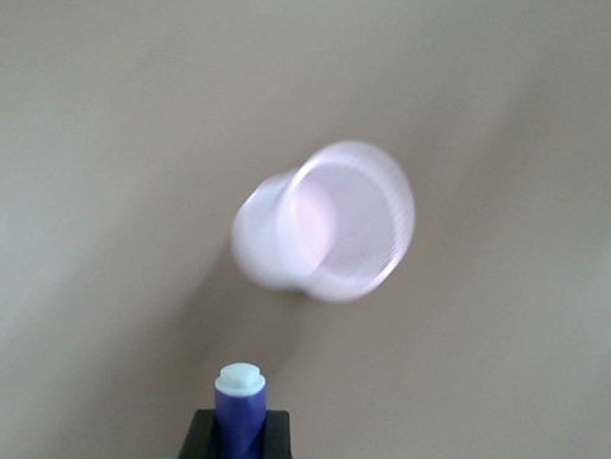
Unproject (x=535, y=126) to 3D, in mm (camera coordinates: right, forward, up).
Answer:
(239, 533, 107)

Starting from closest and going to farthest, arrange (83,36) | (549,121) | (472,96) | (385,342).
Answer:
(83,36), (385,342), (472,96), (549,121)

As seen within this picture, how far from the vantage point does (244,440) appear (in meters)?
0.145

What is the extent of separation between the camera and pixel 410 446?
17.24 inches

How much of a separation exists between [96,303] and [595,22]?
606mm

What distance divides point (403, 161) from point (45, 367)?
336 mm

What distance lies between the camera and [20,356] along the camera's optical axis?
307mm

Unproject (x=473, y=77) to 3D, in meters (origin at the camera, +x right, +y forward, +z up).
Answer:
(0.163, 0.499, 0.147)

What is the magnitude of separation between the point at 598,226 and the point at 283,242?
0.405 metres

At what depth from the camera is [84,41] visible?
0.340m

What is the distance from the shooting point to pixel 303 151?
0.410m

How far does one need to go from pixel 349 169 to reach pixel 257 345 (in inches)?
6.03

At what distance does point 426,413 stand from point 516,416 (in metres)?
0.113

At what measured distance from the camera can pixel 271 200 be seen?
364 mm

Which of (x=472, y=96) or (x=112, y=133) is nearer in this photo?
(x=112, y=133)

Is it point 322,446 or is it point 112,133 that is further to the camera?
point 322,446

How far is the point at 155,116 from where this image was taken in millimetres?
358

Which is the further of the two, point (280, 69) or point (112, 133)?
point (280, 69)

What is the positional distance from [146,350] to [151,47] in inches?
8.74

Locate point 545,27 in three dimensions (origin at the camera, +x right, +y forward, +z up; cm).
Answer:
(25.4, 54.9, 21.4)

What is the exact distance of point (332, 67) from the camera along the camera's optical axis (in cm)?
42.8

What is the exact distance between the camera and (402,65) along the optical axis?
0.462 meters

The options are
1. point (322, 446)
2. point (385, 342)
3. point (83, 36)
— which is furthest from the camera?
point (385, 342)
